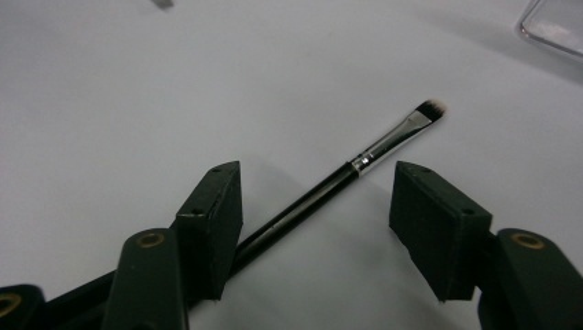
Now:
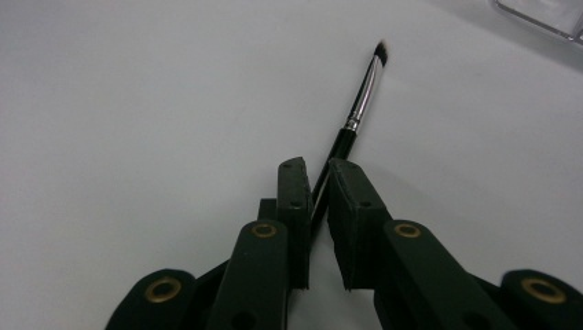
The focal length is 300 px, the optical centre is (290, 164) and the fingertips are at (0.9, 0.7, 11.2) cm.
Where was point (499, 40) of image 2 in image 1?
[533, 70]
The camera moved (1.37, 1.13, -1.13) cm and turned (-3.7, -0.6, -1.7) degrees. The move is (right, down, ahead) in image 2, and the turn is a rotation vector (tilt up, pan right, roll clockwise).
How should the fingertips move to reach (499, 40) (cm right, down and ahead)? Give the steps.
Match in image 1: (533, 70)
Lens distortion: small
Corrected for the turn = (533, 70) rotated by (3.7, 0.6, 1.7) degrees = (547, 55)
Parallax in x = 547 - 499 = 48 px
Pixels from centre = 547 - 290 = 257 px
Depth = (focal length × move right - pixels from centre × move ahead) / parallax = (300 × 1.37 - 257 × (-1.13)) / 48 = (411 - (-290.41)) / 48 = 701.41 / 48 = 14.6 cm
Right of the camera = (x - centre x) × depth / focal length = (499 - 290) × 14.6 / 300 = 10.2 cm
Down from the camera = (y - centre y) × depth / focal length = (40 - 164) × 14.6 / 300 = -6.0 cm
From the fingertips = (right, down, depth) - fingertips = (10.2, -6.0, 14.6) - (0.9, 0.7, 11.2) = (9.3, -6.7, 3.4) cm
Between the fingers? no
